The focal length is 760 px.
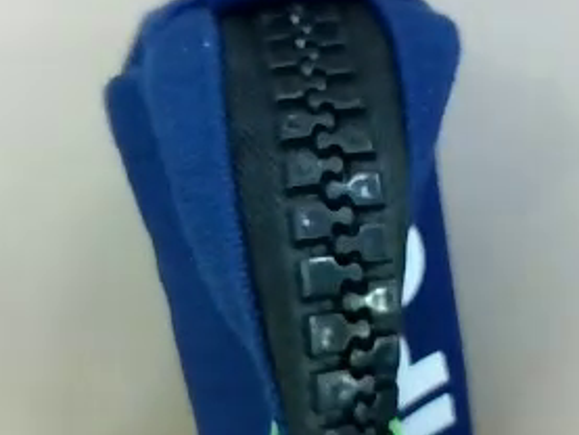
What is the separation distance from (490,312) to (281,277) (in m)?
0.133

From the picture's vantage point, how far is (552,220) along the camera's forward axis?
8.51 inches

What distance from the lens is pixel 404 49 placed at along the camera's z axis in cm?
11.2

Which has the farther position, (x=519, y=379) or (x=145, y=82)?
(x=519, y=379)

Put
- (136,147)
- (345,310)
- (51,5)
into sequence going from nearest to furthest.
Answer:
(345,310), (136,147), (51,5)

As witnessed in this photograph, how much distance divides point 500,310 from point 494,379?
0.021 meters

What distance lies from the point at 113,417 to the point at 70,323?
32mm

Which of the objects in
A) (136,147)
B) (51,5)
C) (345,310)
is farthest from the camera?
(51,5)

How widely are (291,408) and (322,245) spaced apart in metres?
0.022

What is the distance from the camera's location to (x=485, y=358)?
21.9cm

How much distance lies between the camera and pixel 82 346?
223 mm

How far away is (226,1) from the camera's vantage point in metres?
0.117

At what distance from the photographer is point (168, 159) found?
11.2cm

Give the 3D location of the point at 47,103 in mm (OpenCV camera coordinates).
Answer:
(-72, -34, 217)

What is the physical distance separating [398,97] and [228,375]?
59mm

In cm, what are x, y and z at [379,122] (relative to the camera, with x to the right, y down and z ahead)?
(1.3, -1.3, 10.6)

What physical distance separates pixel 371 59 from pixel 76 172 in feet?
0.435

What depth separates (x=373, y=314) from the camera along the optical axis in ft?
0.331

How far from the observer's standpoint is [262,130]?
10.6 cm

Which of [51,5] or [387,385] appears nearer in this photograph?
[387,385]

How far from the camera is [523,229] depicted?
0.710 feet

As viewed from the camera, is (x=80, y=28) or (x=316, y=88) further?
(x=80, y=28)

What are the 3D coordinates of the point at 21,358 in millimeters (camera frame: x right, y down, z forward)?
(-83, 43, 224)
